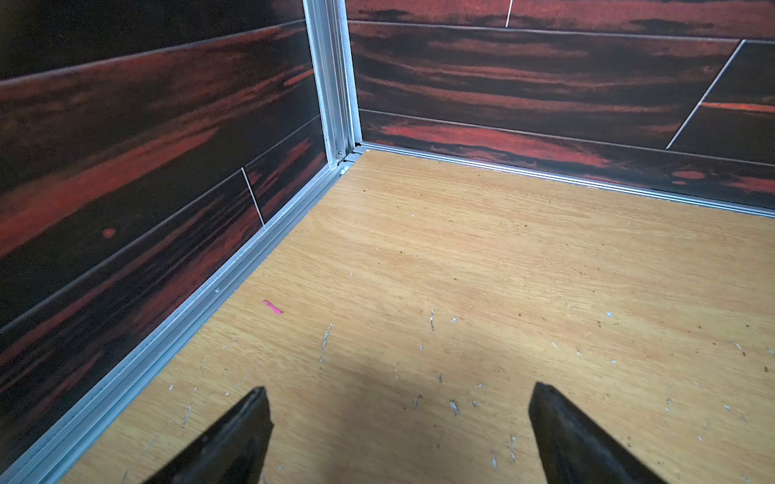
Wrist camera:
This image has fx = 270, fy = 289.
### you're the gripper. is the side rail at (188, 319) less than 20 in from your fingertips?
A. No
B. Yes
B

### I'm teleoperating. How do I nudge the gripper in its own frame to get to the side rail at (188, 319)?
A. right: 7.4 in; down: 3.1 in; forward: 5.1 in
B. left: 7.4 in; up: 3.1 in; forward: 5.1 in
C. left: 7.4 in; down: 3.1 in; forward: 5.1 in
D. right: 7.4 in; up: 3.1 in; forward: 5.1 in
C

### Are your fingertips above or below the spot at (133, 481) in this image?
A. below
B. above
B

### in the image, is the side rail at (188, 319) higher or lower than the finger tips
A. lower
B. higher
B

